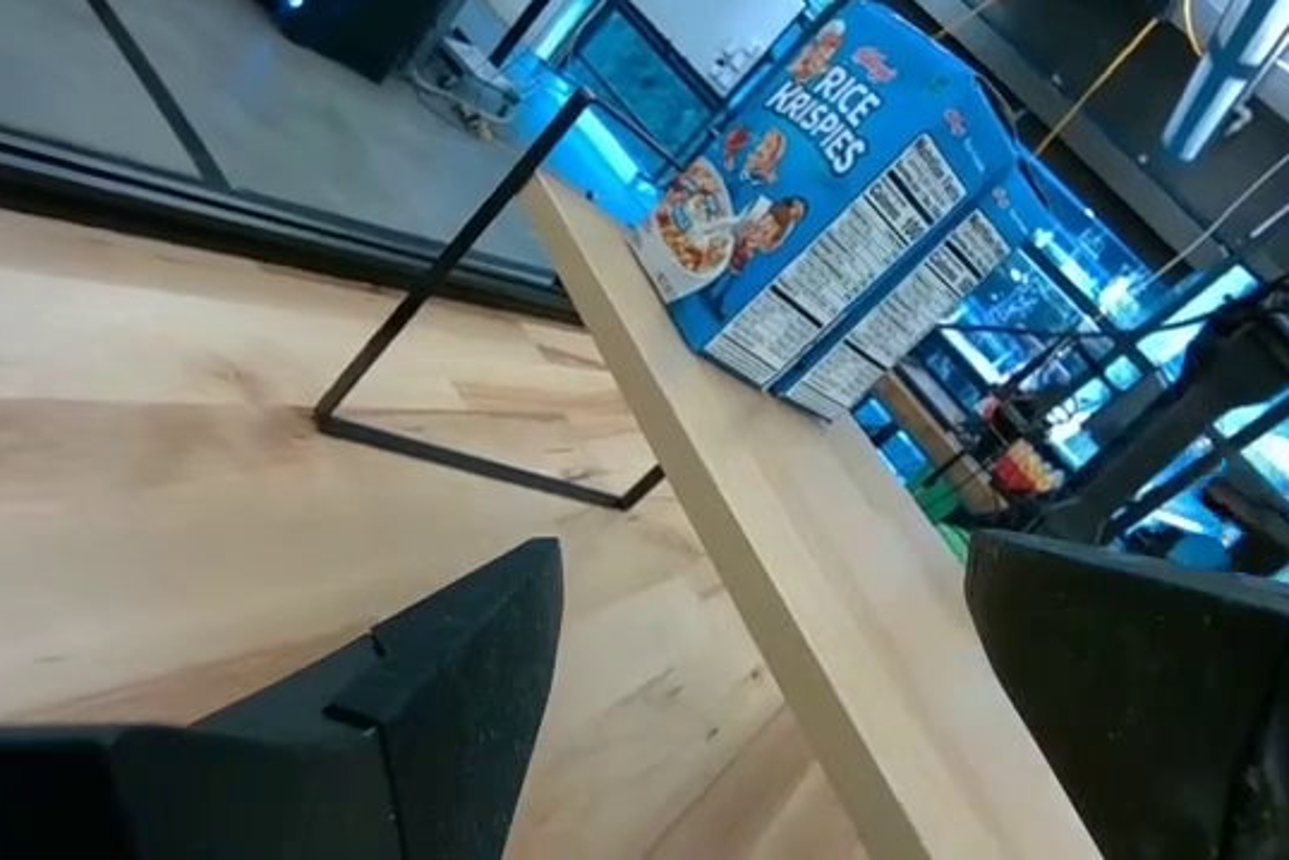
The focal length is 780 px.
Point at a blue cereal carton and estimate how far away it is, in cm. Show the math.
Pixel: (863, 149)
Opposite edges: (679, 326), (956, 58)
Size in the image = √((956 - 679)² + (326 - 58)²) = 385 px
Real size ≈ 12.0 cm
Depth = focal length × real size / size in the image = 780 × 12.0 / 385 = 24.3 cm
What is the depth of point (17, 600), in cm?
20.1
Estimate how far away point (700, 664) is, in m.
0.420
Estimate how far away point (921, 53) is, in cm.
24.2
